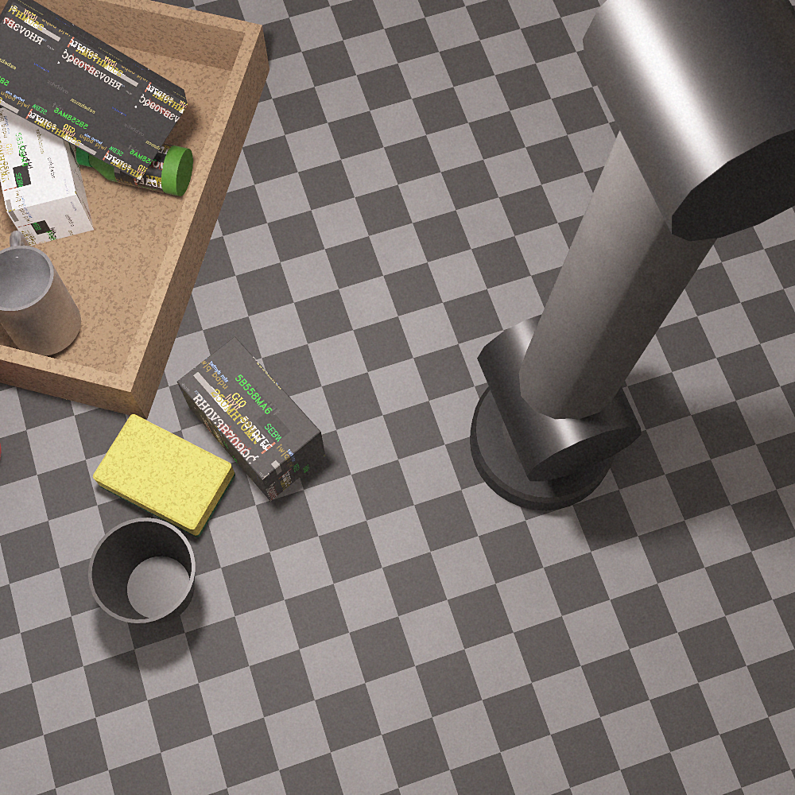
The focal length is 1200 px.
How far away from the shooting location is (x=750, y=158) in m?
0.557

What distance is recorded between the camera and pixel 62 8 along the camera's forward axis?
122.7 cm

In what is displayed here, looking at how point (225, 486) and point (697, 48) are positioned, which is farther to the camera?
point (225, 486)

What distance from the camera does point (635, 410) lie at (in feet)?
3.706

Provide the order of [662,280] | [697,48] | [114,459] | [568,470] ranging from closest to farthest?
[697,48] → [662,280] → [568,470] → [114,459]

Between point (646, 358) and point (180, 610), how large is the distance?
49.3 centimetres

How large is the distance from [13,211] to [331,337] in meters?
0.319

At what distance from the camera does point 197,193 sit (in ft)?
3.684

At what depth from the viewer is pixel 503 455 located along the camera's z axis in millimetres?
1078

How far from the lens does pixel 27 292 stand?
44.84 inches

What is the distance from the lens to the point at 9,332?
3.607ft

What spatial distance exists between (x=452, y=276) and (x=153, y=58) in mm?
399

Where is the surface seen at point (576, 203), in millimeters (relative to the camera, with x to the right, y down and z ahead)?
(180, -194, 1204)

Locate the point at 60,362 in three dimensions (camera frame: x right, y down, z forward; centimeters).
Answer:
(-29.9, -3.1, 106.5)

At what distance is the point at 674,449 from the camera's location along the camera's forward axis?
1.116m

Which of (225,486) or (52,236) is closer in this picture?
(225,486)

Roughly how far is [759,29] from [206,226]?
69.8 cm
